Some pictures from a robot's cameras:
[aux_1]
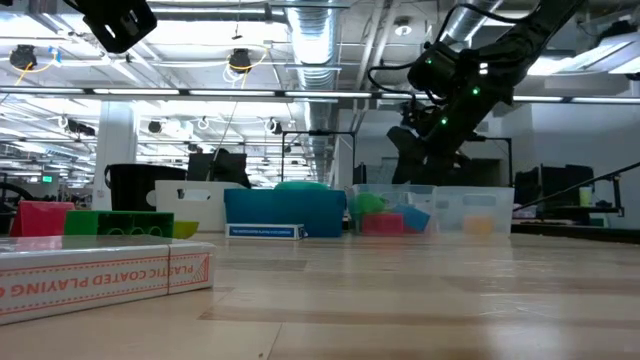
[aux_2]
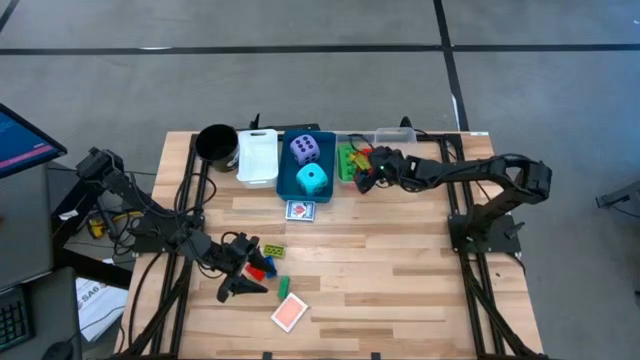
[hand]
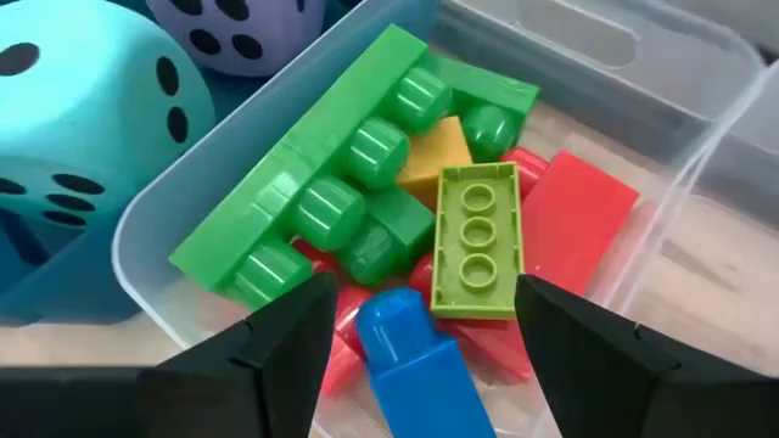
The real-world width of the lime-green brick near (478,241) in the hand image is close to 3.2 centimetres.
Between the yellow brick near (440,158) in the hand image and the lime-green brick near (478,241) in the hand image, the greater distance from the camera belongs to the yellow brick.
